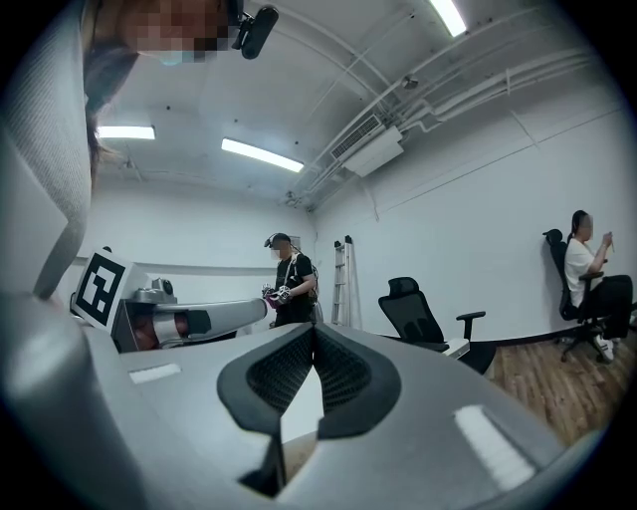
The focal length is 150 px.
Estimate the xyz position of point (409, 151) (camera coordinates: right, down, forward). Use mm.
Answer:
(1390, -1458, 1800)

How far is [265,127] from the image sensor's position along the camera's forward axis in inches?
69.54

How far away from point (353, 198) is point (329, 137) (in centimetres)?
114.4

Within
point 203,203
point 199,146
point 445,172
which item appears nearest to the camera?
point 445,172

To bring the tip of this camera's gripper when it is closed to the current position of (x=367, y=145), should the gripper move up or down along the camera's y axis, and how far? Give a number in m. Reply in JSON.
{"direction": "up", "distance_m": 1.431}

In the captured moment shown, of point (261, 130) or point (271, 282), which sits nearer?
point (261, 130)

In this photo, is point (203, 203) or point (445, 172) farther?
point (203, 203)

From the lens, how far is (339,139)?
191.1 centimetres

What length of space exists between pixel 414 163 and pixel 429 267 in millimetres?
1456

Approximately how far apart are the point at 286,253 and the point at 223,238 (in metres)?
1.662

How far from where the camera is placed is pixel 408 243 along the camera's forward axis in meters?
1.851

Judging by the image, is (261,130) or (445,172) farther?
(261,130)

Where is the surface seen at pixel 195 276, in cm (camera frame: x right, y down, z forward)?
(-195.1, 43.1, 204.1)

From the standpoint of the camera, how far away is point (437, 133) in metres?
1.417

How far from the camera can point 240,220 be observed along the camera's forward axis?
2.647m

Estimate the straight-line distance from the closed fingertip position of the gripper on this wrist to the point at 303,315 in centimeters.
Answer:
131.9

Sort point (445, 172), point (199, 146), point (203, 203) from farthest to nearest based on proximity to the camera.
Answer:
point (203, 203) > point (199, 146) > point (445, 172)

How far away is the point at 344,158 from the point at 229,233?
2.294m

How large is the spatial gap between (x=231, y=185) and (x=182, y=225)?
1.166 m

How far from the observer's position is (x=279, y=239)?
142.6 centimetres

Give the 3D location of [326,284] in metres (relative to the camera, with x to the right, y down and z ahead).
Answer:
(0.224, 0.718, 3.077)

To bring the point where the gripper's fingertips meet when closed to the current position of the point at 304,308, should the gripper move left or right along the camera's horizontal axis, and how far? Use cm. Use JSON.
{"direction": "left", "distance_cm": 10.4}

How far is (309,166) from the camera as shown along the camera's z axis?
2217mm

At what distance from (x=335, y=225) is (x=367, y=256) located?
39.24 inches

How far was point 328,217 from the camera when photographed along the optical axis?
127.23 inches

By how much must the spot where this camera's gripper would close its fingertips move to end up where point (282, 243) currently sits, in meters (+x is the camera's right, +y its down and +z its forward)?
(-0.322, -0.114, 1.328)

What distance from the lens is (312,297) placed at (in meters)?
1.400
